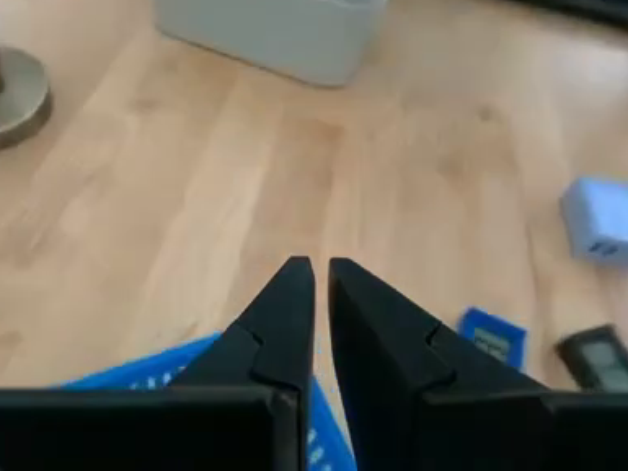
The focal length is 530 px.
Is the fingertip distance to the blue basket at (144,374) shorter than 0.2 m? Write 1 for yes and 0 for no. 1
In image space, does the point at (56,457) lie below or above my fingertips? below
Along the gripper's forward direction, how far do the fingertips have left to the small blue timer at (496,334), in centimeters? 15.6
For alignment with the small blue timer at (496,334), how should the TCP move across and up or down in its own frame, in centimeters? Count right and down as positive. [11.8, 12.8]
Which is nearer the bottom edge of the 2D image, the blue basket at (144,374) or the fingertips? the blue basket at (144,374)
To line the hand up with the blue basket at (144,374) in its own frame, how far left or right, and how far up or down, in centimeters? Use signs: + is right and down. [-6.1, 9.0]
